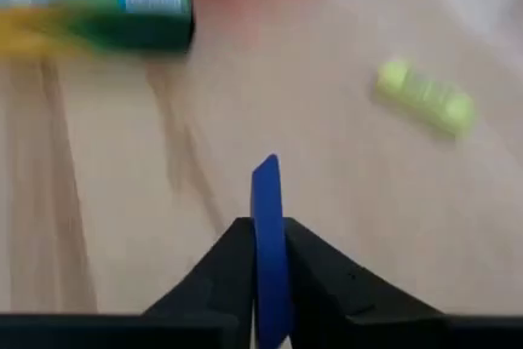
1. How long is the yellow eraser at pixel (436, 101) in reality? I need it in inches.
Somewhere around 1.9 inches.
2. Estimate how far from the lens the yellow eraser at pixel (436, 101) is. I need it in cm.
Looks like 18.3 centimeters.
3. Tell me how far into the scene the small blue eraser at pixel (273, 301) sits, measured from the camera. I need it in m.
The camera is 0.082 meters from the small blue eraser at pixel (273, 301).
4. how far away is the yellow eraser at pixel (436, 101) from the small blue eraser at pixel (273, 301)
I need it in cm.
It's about 14.7 centimeters.
